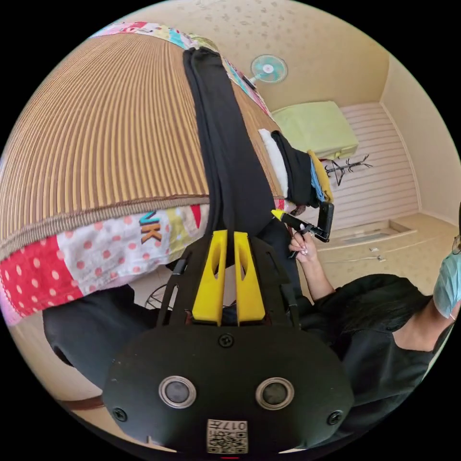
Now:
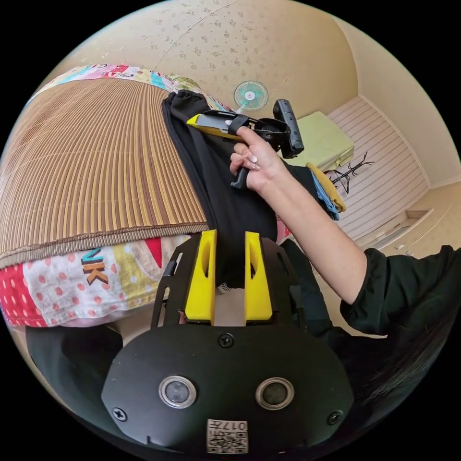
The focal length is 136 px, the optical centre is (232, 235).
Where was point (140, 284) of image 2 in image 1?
[182, 241]
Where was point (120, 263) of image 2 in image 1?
[172, 224]
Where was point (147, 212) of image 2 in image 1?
[190, 181]
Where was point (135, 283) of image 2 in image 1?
[179, 240]
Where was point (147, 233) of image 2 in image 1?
[192, 200]
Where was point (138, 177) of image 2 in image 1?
[178, 147]
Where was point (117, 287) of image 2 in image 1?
[167, 244]
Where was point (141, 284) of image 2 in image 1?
[183, 241]
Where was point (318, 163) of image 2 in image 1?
[316, 150]
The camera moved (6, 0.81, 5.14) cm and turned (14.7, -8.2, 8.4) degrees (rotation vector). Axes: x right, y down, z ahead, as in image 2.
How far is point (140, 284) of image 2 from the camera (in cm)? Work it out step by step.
In image 1: (182, 241)
Lens distortion: too large to triangulate
Depth ≈ 11.7 cm
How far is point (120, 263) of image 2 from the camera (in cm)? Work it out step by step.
In image 1: (172, 224)
Lens distortion: too large to triangulate
Depth ≈ 10.1 cm
